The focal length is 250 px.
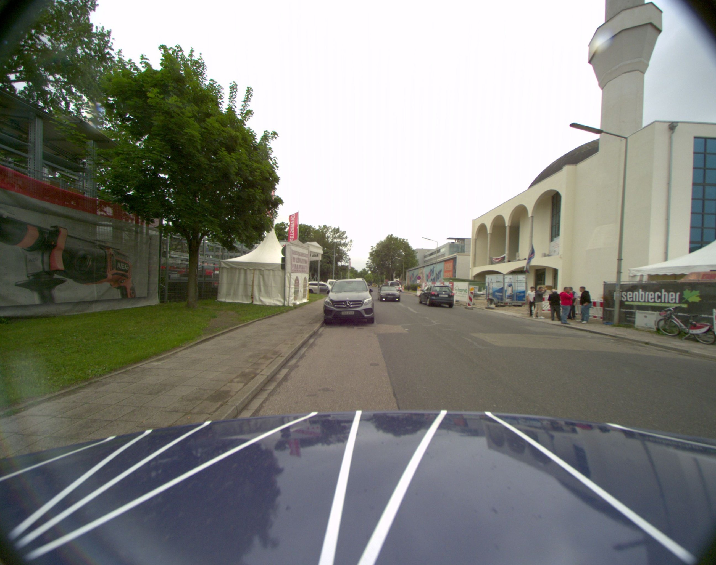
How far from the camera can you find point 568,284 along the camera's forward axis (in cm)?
2061

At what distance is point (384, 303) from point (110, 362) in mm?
16339

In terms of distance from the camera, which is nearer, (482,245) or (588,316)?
(588,316)

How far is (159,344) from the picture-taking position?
563cm

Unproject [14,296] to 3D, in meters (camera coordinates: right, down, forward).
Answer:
(-8.83, 0.29, 6.44)

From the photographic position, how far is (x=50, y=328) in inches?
256

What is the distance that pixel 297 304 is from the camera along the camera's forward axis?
15.0 meters

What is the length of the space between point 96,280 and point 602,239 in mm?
27407

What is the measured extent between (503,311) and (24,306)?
71.6 feet

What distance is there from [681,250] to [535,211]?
37.2 feet

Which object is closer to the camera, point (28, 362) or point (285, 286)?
point (28, 362)

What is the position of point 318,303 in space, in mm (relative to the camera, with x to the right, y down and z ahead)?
(-3053, 1325, 18519)

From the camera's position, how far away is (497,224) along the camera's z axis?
37.5 metres

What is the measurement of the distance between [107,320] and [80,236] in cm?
284

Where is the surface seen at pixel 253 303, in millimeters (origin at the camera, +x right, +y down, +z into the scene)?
(-5771, 999, 13719)

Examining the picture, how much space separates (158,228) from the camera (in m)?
10.1

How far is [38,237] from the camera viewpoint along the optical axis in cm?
689

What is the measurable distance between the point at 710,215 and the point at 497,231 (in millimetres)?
23000

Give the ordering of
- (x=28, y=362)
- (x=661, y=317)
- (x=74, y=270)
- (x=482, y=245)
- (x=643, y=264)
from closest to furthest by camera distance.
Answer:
(x=28, y=362), (x=74, y=270), (x=661, y=317), (x=643, y=264), (x=482, y=245)

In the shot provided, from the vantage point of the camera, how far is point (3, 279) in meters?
6.24

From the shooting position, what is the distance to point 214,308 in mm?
12122

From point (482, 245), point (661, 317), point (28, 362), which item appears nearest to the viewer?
point (28, 362)

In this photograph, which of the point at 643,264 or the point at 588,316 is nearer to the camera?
the point at 588,316
